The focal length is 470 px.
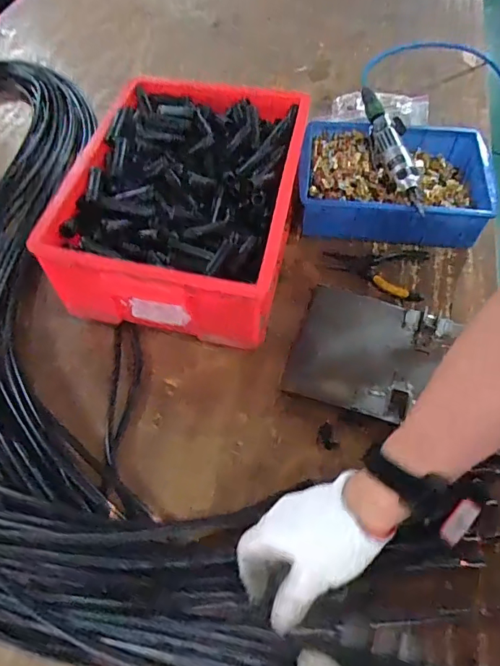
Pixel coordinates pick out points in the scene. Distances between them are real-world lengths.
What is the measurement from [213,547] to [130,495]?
0.406 feet

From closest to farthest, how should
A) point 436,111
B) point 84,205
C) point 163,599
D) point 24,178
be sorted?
point 163,599 → point 84,205 → point 24,178 → point 436,111

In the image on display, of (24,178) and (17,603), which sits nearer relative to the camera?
(17,603)

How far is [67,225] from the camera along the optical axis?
23.71 inches

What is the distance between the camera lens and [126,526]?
0.513 meters

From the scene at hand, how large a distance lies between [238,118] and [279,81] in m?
0.407

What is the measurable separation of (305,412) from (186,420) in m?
0.154

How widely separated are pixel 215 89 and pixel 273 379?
1.571 ft

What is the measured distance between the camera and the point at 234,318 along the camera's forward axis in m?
0.588

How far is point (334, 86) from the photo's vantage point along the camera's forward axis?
3.351 feet

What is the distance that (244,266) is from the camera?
614mm

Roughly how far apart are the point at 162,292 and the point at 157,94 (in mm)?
391

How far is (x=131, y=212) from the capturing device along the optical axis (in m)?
0.626

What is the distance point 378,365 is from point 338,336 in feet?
0.224

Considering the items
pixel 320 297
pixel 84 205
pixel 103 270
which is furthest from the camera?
pixel 320 297

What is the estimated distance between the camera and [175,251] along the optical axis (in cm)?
61.8

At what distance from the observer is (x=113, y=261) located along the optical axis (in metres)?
0.553

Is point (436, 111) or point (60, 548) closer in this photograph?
point (60, 548)

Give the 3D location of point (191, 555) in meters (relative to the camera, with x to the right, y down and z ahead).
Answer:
(-0.061, 0.232, 0.487)

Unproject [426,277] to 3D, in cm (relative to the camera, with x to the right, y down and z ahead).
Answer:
(27.5, -8.6, 73.0)

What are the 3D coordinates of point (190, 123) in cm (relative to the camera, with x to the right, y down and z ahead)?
(-9.0, -31.7, 70.9)

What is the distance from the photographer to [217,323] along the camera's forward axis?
0.613 metres

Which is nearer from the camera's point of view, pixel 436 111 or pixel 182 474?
pixel 182 474
